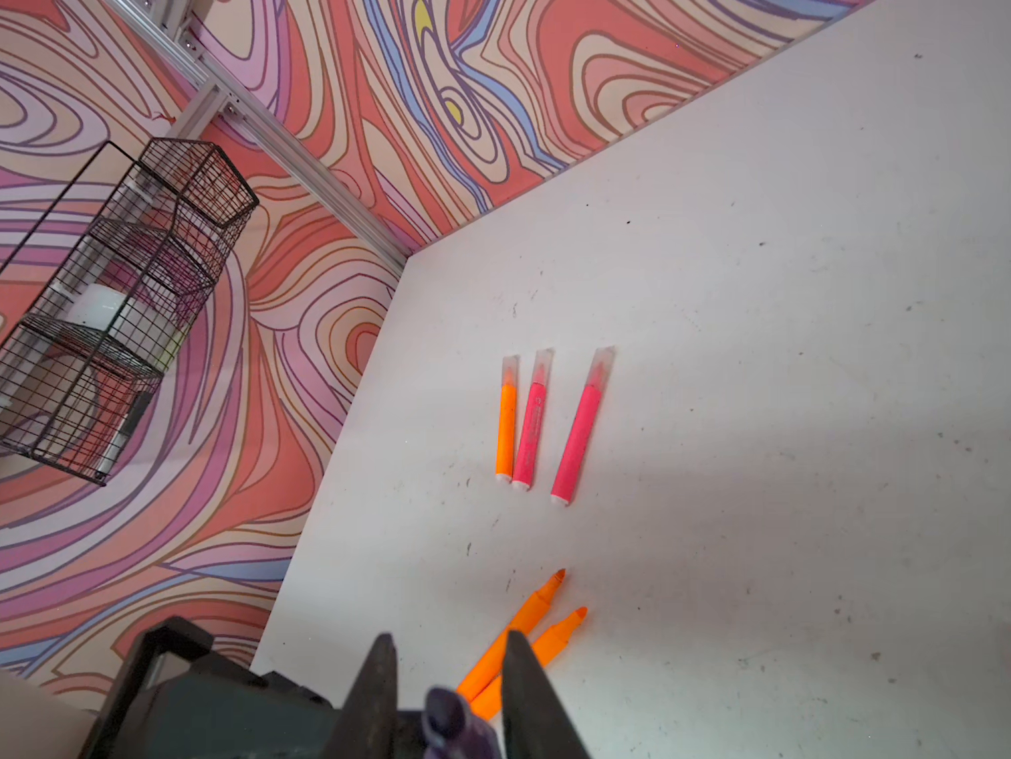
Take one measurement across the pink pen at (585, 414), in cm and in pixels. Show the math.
Physical span ≈ 13.8 cm
Edge pixels: (559, 503), (605, 347)
Span in pixels = sqrt((605 - 559)^2 + (503 - 347)^2) = 163 px
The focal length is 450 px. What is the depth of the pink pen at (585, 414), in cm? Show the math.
Distance = focal length * physical span / span in pixels = 450 * 13.8 / 163 = 38.1 cm
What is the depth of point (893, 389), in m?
0.256
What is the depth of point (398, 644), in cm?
42.2
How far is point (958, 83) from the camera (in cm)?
30.8
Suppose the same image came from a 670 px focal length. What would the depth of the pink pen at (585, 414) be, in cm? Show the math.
Distance = focal length * physical span / span in pixels = 670 * 13.8 / 163 = 56.7 cm
